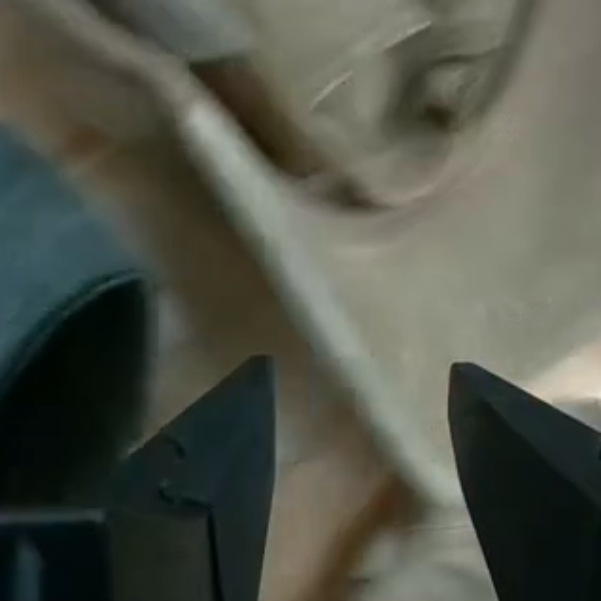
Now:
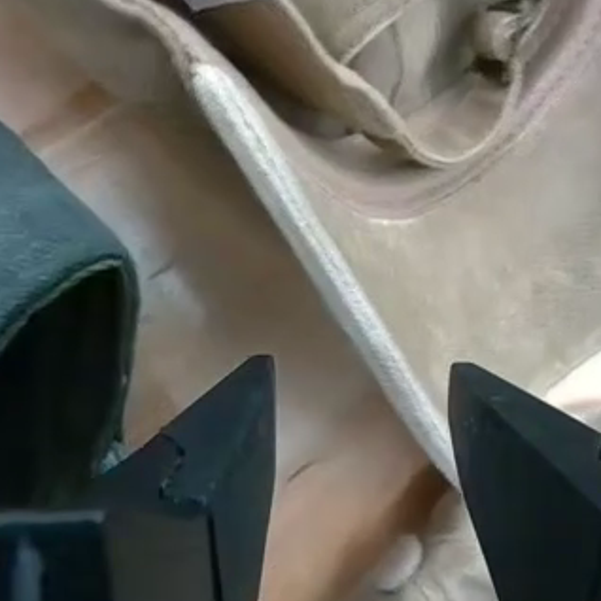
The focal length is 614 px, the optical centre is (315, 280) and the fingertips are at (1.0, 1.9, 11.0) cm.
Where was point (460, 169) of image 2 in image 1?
[417, 204]
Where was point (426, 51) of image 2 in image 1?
[379, 103]
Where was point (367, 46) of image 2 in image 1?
[326, 98]
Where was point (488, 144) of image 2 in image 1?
[441, 183]
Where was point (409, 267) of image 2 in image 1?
[375, 291]
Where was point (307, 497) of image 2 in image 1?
[292, 496]
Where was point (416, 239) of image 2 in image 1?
[381, 265]
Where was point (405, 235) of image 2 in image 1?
[371, 262]
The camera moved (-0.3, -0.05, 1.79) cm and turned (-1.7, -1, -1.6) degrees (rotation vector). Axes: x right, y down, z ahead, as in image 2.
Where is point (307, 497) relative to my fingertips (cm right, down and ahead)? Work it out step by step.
Same point in image 1: (292, 496)
Lens distortion: small
With the camera's turn undone = (292, 496) rotated by (1.7, 1, 1.6) degrees = (297, 475)
Disparity in y = 475 - 497 = -22 px
Pixels from centre = 475 - 280 = 195 px
Depth = (focal length * move down - pixels from centre * move ahead) / disparity = (614 * (-0.05) - 195 * 1.79) / (-22) = (-30.7 - 349.05) / (-22) = -379.75 / (-22) = 17.3 cm
Right of the camera = (x - centre x) * depth / focal length = (307 - 315) * 17.3 / 614 = -0.2 cm
Down from the camera = (y - centre y) * depth / focal length = (497 - 280) * 17.3 / 614 = 6.1 cm
Offset = (right, down, depth) - fingertips = (-0.2, 6.1, 17.3) - (1.0, 1.9, 11.0) = (-1.2, 4.2, 6.3) cm
Is that point where the fingertips would close? no
